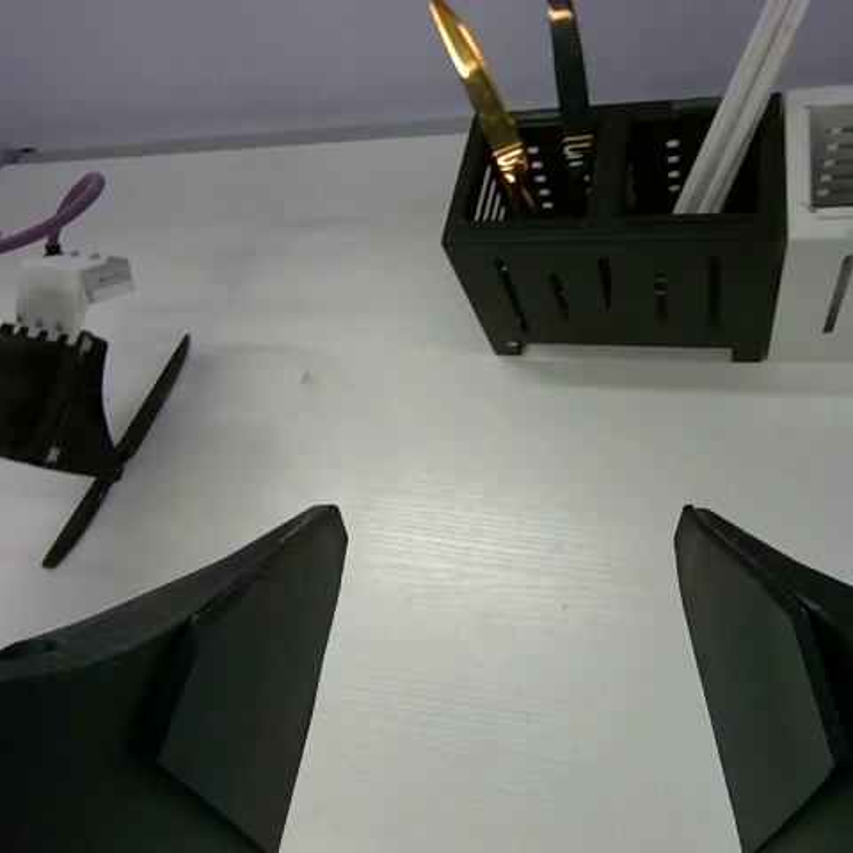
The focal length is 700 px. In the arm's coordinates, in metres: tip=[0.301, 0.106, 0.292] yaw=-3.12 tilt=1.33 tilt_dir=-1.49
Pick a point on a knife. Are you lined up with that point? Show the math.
Knife: at (498, 125)
Going straight down, the gripper lands at: (627, 680)
Offset right in the image ≈ -0.043 m
Offset up in the image ≈ 0.307 m
Image right, in the arm's axes = (cos(yaw), sin(yaw)) = (cos(-3.12), sin(-3.12)) = (-1.000, -0.022)
Image up, in the arm's axes = (-sin(yaw), cos(yaw)) = (0.022, -1.000)
Move = offset right × image right + offset up × image up = -0.043 × (-1.000, -0.022) + 0.307 × (0.022, -1.000) = (0.050, -0.306) m
New position = tip + move = (0.301, 0.106) + (0.050, -0.306) = (0.351, -0.200) m
Distance to move = √(0.050² + (-0.306)²) = 0.310 m
Lined up (within 0.02 m)? 0.310 ≥ 0.02, so no
